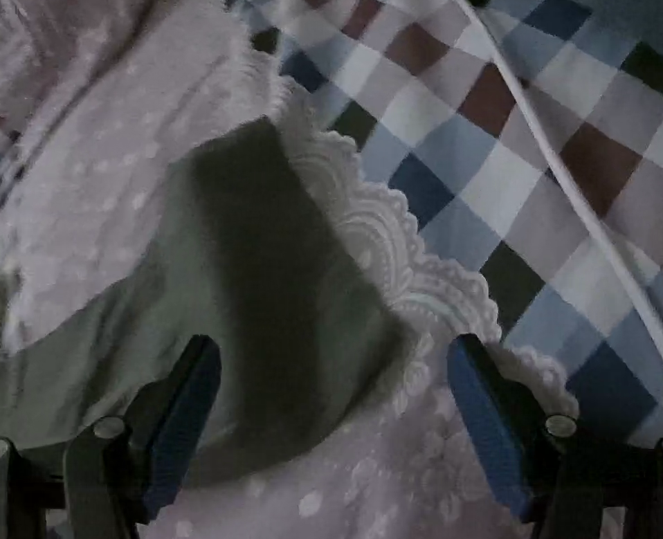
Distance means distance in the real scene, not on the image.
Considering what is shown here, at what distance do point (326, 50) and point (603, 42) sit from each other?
0.140m

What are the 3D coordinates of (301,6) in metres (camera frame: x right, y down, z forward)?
(-0.019, -0.160, 0.224)

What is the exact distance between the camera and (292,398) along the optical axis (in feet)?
0.501

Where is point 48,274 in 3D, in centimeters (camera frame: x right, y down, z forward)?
(-20.2, 0.8, 25.7)

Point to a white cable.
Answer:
(579, 204)

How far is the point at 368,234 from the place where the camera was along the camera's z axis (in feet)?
0.540

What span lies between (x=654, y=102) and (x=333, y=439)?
163 mm

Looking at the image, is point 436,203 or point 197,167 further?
point 197,167

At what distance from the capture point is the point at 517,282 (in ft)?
0.414

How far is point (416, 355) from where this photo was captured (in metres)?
0.140

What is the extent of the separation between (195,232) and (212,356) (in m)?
0.079

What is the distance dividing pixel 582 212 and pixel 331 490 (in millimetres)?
124

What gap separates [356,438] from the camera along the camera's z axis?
5.56 inches

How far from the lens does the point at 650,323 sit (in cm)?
9.3

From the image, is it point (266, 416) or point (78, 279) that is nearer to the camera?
point (266, 416)

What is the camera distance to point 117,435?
0.072 meters

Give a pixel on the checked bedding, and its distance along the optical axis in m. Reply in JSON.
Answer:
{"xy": [517, 139], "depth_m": 0.137}

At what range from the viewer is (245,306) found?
16.1 cm

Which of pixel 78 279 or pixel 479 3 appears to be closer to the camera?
pixel 479 3
